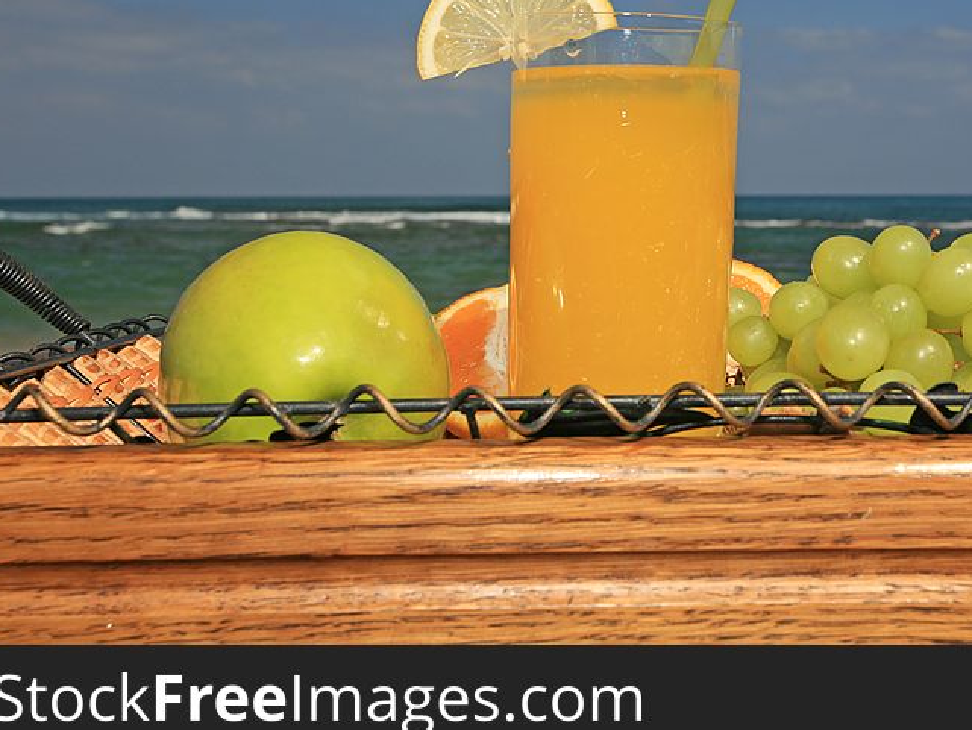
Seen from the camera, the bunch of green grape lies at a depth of 571mm.
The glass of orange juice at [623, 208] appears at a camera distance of 526mm.
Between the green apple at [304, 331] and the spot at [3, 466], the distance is 88mm.
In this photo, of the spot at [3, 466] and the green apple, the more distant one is the green apple.
